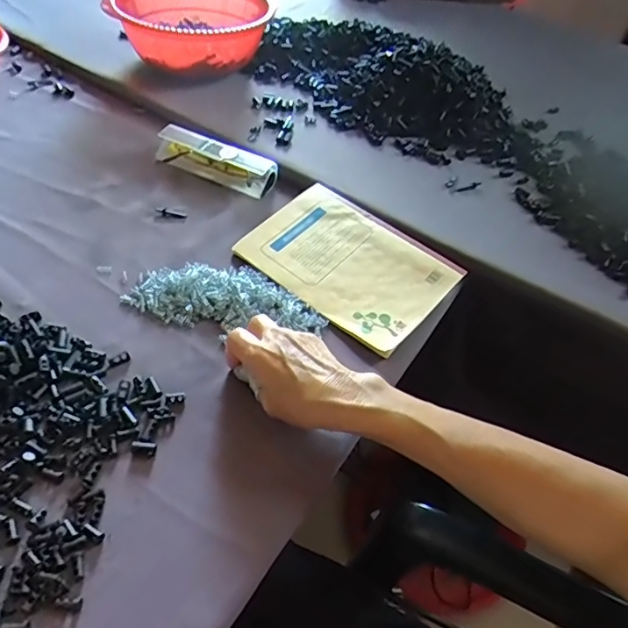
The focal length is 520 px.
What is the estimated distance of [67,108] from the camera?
74.7 centimetres

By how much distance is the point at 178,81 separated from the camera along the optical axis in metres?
0.780

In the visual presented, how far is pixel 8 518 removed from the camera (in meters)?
0.358

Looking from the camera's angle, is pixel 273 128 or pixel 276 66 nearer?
pixel 273 128

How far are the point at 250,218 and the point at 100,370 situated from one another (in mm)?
256

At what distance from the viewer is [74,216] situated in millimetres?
586

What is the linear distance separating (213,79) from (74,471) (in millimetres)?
622

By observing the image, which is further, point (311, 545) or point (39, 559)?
point (311, 545)

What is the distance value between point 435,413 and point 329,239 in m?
0.253

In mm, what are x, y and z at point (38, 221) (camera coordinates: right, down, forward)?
(-303, -102, 572)

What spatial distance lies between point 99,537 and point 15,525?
0.058 metres

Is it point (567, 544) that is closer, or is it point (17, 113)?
point (567, 544)

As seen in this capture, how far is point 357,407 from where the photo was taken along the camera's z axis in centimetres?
38.0

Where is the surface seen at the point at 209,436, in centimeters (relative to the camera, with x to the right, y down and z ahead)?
(-8.4, 9.8, 41.8)

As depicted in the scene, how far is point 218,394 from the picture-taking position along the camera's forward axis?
449mm

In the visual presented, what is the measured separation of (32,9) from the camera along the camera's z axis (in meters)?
0.951

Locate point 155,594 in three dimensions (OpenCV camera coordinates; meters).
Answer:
(-0.103, 0.182, 0.338)

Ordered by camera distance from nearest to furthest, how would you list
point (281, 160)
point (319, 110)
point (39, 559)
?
point (39, 559) < point (281, 160) < point (319, 110)

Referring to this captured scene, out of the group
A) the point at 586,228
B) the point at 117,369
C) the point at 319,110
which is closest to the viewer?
the point at 117,369

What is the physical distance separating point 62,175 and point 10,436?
366 mm

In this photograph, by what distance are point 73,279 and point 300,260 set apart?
230 mm

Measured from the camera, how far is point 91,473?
0.387 m

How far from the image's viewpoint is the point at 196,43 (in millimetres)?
747
